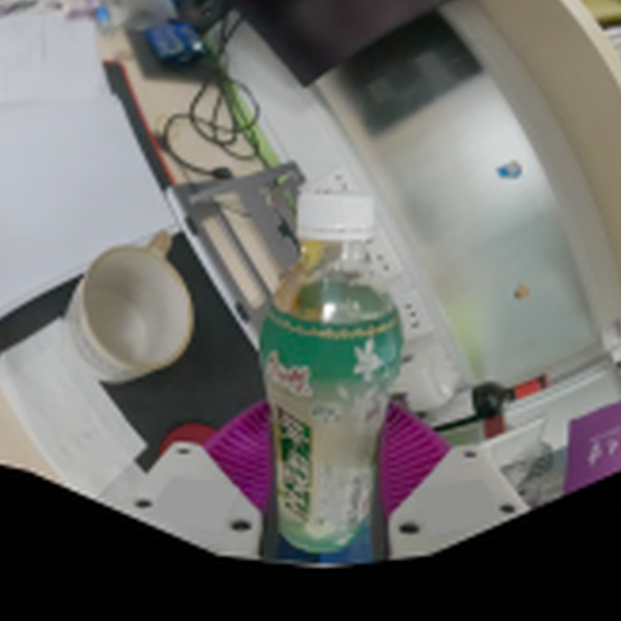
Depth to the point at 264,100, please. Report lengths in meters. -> Roughly 0.492 meters.
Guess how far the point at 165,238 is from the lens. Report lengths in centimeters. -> Around 24.3 centimeters.
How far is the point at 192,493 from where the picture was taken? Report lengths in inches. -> The point at 192,493 sits about 3.2 inches away.
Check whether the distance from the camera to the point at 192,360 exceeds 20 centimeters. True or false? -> true
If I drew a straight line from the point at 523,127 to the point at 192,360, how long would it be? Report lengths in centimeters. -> Close to 53.8 centimeters.
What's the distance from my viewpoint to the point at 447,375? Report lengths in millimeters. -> It's 473 millimeters away.
